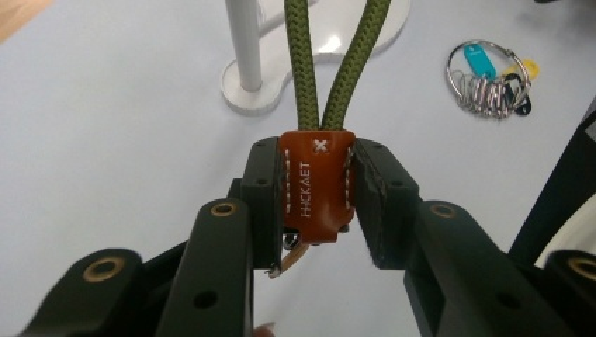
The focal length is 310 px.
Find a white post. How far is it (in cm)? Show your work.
Position in the image: (250, 68)
Opposite edges: (234, 46), (259, 44)
Size in the image = sqrt((259 - 234)^2 + (46 - 44)^2) = 25 px
Actual size ≈ 1.9 cm
Distance = focal length * actual size / size in the image = 310 * 1.9 / 25 = 23.6 cm
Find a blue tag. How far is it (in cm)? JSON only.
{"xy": [477, 58], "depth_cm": 32.7}
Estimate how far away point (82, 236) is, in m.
0.26
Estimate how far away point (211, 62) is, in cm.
30.1
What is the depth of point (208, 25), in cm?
30.9
